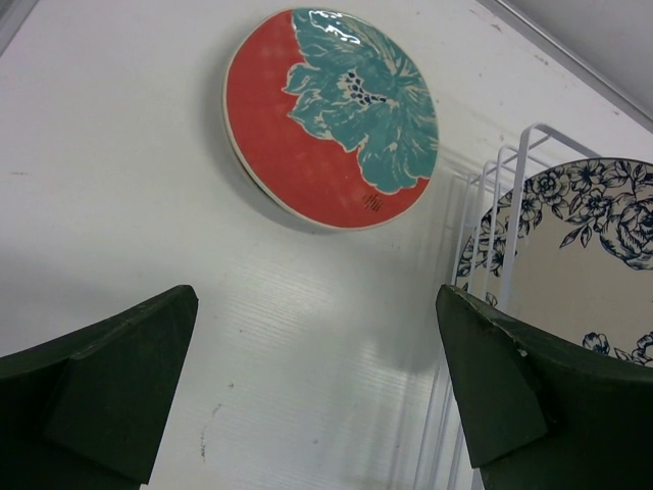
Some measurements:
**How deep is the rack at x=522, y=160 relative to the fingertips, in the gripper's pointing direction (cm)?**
18.9 cm

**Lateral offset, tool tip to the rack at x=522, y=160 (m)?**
Right: 0.170 m

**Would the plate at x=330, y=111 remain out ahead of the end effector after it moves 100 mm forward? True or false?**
True

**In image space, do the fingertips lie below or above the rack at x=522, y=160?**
Below

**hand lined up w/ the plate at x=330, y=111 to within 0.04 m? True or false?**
False

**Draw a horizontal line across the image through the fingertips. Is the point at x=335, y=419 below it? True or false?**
True

